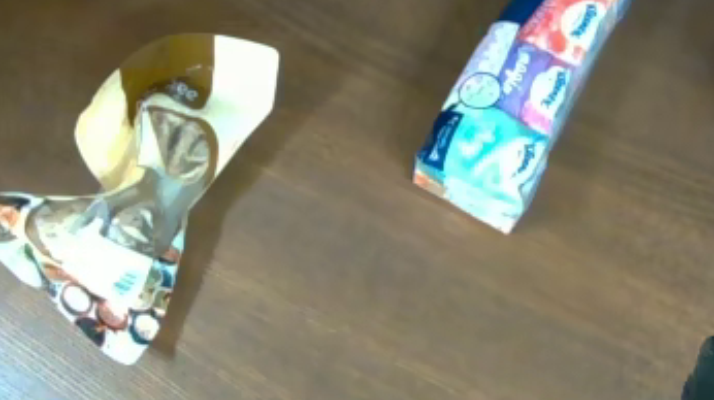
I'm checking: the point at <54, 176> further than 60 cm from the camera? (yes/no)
no
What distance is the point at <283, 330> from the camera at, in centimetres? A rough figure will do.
~43 cm
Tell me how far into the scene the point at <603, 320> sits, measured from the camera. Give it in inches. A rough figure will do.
~17 in
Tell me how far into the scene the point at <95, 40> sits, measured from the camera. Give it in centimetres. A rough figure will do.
~50 cm
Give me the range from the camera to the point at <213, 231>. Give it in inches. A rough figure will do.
~18 in
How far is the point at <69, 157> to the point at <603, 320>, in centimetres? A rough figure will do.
~38 cm
